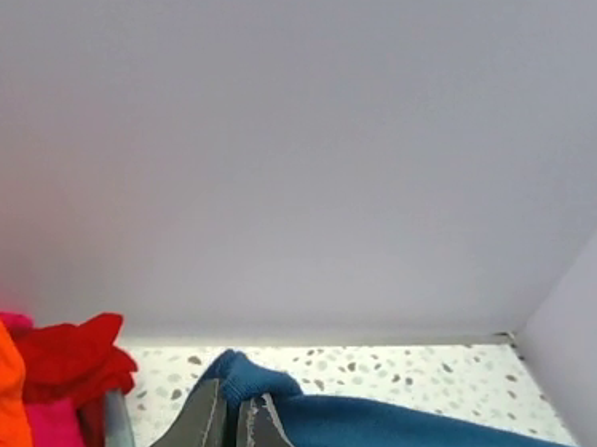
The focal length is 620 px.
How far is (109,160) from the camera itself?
27.49 inches

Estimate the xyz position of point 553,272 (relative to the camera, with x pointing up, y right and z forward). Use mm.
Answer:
(-86, 438, 1087)

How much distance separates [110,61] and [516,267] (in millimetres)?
728

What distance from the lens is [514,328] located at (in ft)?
3.826

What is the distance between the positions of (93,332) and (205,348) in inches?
8.13

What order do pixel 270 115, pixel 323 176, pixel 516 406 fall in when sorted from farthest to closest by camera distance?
pixel 516 406 > pixel 323 176 > pixel 270 115

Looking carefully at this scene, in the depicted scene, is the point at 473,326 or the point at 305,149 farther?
the point at 473,326

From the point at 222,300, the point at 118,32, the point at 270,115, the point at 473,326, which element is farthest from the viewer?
the point at 473,326

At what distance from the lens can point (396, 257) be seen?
943 millimetres

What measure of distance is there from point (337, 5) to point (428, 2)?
4.12 inches

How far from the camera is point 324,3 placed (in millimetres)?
667

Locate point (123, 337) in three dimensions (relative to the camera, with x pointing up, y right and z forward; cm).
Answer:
(-16.2, -24.8, 86.0)

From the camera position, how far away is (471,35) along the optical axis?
29.34 inches

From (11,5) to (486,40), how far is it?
0.511 m

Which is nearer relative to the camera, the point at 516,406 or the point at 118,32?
the point at 118,32

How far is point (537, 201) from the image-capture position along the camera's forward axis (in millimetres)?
961

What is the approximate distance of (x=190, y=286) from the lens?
852mm

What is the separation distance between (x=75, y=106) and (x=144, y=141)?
0.271ft

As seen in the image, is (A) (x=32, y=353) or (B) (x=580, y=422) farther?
(B) (x=580, y=422)

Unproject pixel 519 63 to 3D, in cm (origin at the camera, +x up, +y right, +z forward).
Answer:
(19.3, 26.7, 78.9)

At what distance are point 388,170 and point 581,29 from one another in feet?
0.919

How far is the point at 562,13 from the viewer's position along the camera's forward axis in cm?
76.4

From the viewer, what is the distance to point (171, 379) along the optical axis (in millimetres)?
827
